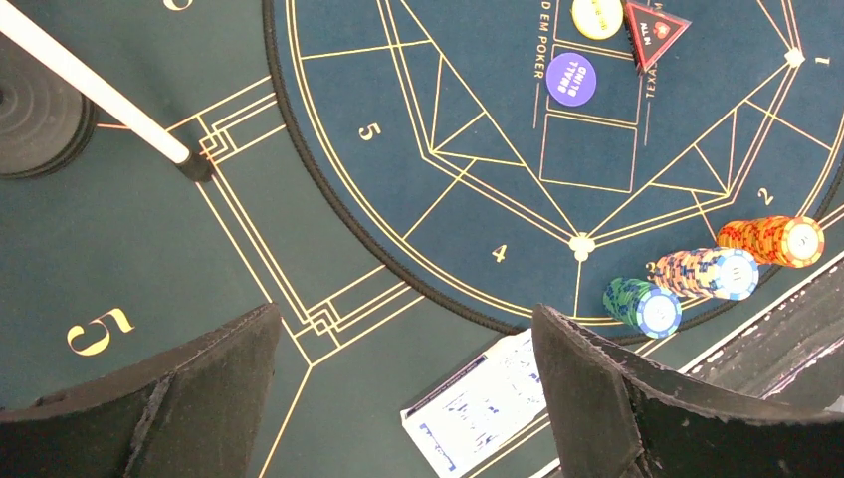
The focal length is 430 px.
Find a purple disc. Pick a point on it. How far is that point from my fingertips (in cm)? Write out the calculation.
Where the fingertips would meet: pixel (405, 313), depth ~ 14.8 cm
Purple disc: pixel (569, 77), depth ~ 37.6 cm
Forward = object depth - fingertip depth = 37.6 - 14.8 = 22.8 cm
Right of the fingertips ~ 13.3 cm
Down from the fingertips ~ -17.0 cm
Straight-line distance = sqrt(forward**2 + right**2 + down**2) = sqrt(22.8**2 + 13.3**2 + (-17.0)**2) = 31.4 cm
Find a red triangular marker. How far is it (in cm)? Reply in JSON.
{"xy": [655, 27], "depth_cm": 38.6}
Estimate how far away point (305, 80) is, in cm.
34.5
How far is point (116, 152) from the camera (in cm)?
32.5
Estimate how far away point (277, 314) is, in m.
0.145
